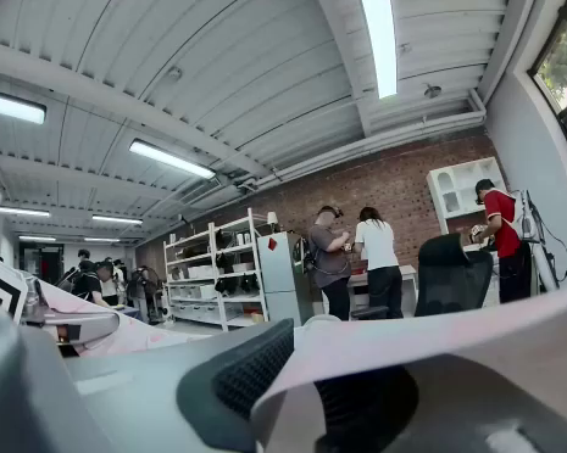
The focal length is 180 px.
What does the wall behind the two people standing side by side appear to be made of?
Reddish-brown brick.
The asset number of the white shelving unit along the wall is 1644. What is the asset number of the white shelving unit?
The white shelving unit's asset number is 1644.
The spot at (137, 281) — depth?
3.61 metres
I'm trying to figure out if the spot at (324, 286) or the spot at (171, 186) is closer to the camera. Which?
the spot at (324, 286)
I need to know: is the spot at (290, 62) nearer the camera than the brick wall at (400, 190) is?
yes
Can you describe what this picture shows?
It shows a workshop-like room with a corrugated ceiling and strip lights, where several people are standing and working near a brick wall, shelves and desks, with pale and dark material close to the camera.
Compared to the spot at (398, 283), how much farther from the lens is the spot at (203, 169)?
0.93 metres
